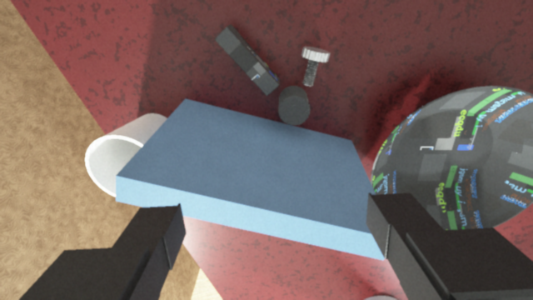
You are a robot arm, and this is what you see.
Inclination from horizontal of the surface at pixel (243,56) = 0 degrees
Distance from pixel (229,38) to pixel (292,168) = 14.4 cm
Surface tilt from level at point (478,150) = 0 degrees
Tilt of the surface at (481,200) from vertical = 43 degrees
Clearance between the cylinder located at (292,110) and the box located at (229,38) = 1.2 cm
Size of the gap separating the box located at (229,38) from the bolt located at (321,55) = 2.5 cm
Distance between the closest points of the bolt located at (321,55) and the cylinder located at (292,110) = 0.8 cm
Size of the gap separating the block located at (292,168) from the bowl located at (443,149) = 1.4 cm
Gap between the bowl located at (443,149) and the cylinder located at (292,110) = 8.4 cm
